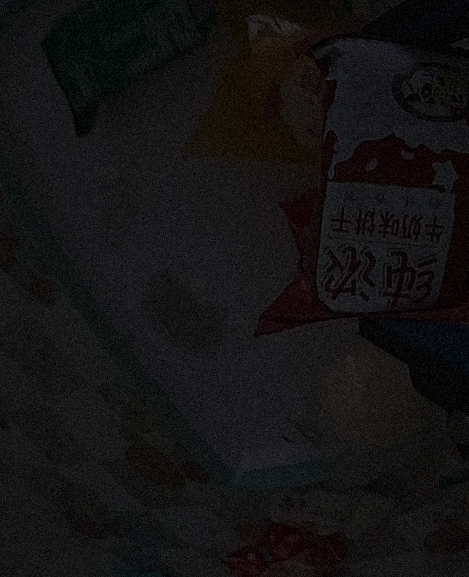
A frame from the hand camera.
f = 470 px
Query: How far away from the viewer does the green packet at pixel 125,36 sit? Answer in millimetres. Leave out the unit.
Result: 160
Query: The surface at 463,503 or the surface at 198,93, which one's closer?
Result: surface at 198,93
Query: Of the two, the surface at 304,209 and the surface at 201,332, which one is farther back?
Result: surface at 201,332
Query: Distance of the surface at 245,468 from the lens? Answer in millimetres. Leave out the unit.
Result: 285
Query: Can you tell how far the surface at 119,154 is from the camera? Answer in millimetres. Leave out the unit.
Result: 213
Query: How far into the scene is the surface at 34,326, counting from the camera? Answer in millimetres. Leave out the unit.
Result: 289
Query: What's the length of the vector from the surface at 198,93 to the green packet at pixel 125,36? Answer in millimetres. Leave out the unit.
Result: 43
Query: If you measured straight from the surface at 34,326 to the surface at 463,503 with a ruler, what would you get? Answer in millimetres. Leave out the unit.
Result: 320
